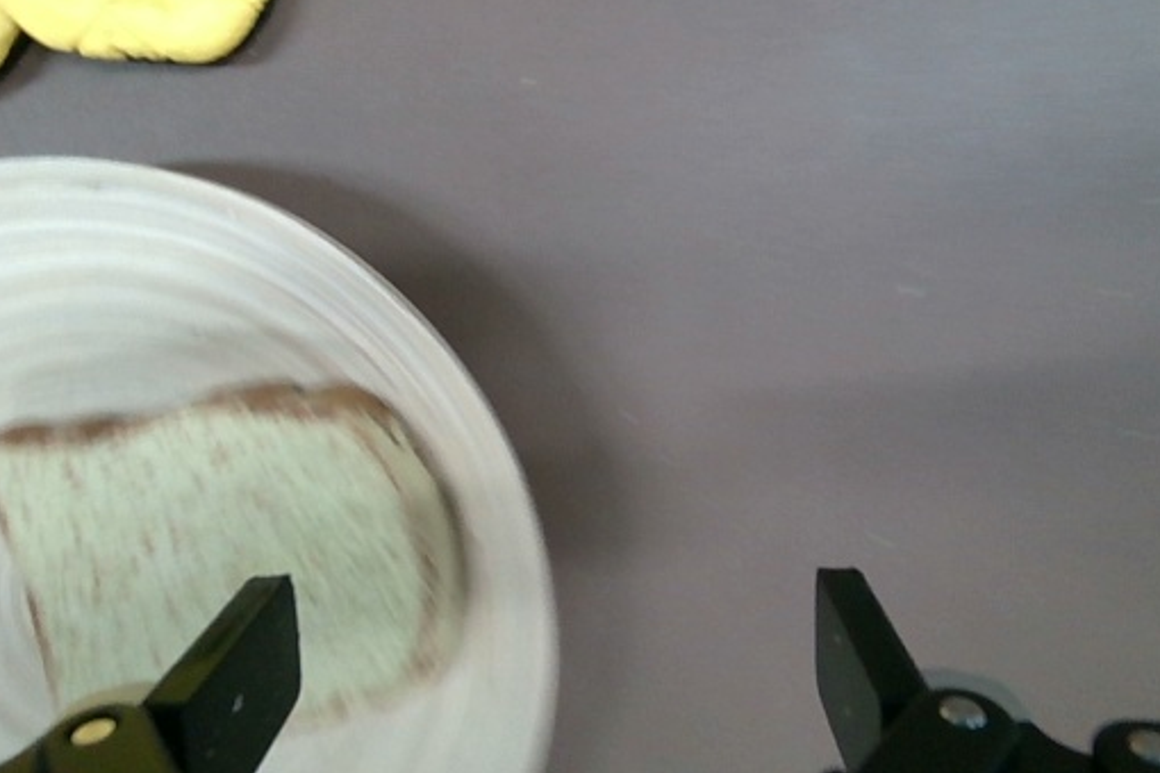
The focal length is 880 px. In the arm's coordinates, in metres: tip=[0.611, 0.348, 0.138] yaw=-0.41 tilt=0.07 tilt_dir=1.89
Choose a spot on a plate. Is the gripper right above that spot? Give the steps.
Plate: at (60, 287)
Spot straight below the gripper: (600, 414)
Error right in the picture ≈ -0.166 m
Error up in the picture ≈ 0.048 m
Picture right, in the arm's axes = (cos(yaw), sin(yaw)) = (cos(-0.41), sin(-0.41)) = (0.917, -0.399)
Picture up, in the arm's axes = (-sin(yaw), cos(yaw)) = (0.399, 0.917)
Move = error right × picture right + error up × picture up = -0.166 × (0.917, -0.399) + 0.048 × (0.399, 0.917) = (-0.133, 0.110) m
New position = tip + move = (0.611, 0.348) + (-0.133, 0.110) = (0.478, 0.458) m
Length of the move = √((-0.133)² + 0.110²) = 0.173 m
Lined up (within 0.02 m)? 0.173 ≥ 0.02, so no
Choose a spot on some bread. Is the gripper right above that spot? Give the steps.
Bread: at (137, 519)
Spot straight below the gripper: (600, 414)
Error right in the picture ≈ -0.141 m
Error up in the picture ≈ -0.023 m
Picture right, in the arm's axes = (cos(yaw), sin(yaw)) = (cos(-0.41), sin(-0.41)) = (0.917, -0.399)
Picture up, in the arm's axes = (-sin(yaw), cos(yaw)) = (0.399, 0.917)
Move = error right × picture right + error up × picture up = -0.141 × (0.917, -0.399) + (-0.023) × (0.399, 0.917) = (-0.138, 0.035) m
New position = tip + move = (0.611, 0.348) + (-0.138, 0.035) = (0.473, 0.383) m
Length of the move = √((-0.138)² + 0.035²) = 0.142 m
Lined up (within 0.02 m)? 0.142 ≥ 0.02, so no
